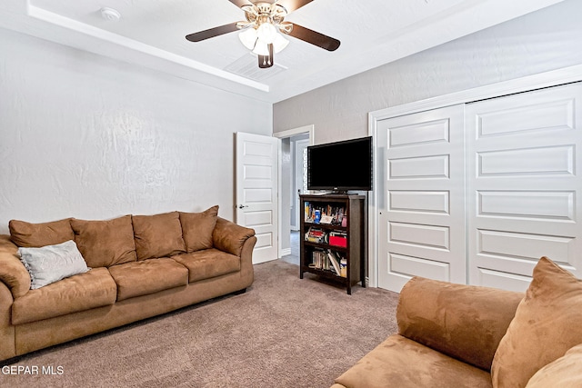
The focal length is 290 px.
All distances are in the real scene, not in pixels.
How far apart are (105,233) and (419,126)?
349 cm

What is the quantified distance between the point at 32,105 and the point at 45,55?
21.3 inches

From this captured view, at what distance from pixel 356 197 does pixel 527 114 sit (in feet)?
5.66

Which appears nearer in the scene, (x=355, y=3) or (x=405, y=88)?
(x=355, y=3)

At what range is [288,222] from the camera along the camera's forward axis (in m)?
5.18

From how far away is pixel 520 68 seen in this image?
8.13ft

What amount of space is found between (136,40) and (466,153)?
11.8 feet

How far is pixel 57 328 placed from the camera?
2.13m

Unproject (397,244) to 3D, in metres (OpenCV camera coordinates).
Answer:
(1.24, 0.59, 3.33)

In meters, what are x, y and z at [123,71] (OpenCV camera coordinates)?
(-1.99, -1.46, 3.41)

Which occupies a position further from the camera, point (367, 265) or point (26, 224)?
point (367, 265)

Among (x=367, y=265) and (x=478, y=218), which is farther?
(x=367, y=265)

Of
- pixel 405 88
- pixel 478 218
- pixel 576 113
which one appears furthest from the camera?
pixel 405 88

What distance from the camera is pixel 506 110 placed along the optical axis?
255 cm

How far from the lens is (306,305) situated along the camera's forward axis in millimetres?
2936

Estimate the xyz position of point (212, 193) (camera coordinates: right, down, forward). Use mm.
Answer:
(-1154, -13, 4207)

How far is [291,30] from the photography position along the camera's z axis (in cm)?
215

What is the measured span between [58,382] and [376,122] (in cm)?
364

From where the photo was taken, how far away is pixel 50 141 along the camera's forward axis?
296 cm

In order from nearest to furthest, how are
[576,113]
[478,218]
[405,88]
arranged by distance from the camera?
1. [576,113]
2. [478,218]
3. [405,88]

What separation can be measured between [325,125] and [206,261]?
2418 mm

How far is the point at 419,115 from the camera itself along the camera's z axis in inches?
123

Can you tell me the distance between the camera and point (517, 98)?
2498 millimetres
